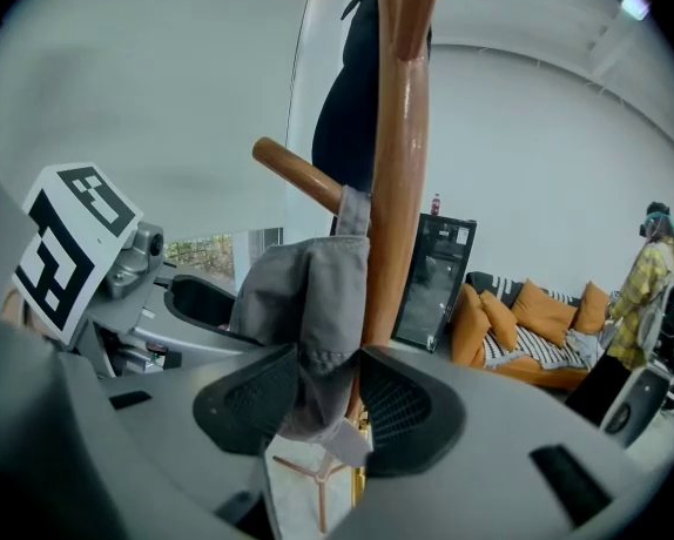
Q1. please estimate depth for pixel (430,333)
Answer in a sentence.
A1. From the viewpoint of this photo, pixel (430,333) is 136.7 cm away.

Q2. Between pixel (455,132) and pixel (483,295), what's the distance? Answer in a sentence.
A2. Between pixel (455,132) and pixel (483,295), the distance is 133.7 cm.

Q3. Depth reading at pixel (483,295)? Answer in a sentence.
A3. The depth of pixel (483,295) is 119.8 cm.

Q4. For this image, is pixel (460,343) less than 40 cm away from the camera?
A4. no

